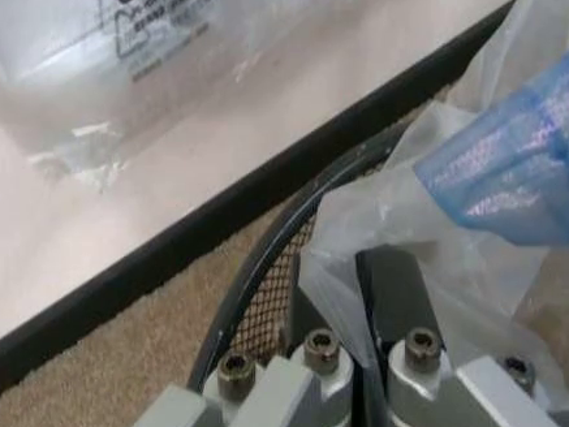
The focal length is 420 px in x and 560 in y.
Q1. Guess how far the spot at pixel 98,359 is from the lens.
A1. about 17.0 inches

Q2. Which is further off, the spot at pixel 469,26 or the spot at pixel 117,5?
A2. the spot at pixel 469,26

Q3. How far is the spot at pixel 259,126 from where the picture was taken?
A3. about 16.3 inches

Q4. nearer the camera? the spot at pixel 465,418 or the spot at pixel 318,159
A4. the spot at pixel 465,418

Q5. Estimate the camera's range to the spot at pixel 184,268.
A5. about 18.1 inches

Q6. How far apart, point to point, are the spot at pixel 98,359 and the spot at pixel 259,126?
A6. about 9.4 inches

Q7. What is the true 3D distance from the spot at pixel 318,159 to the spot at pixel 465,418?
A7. about 16.0 inches

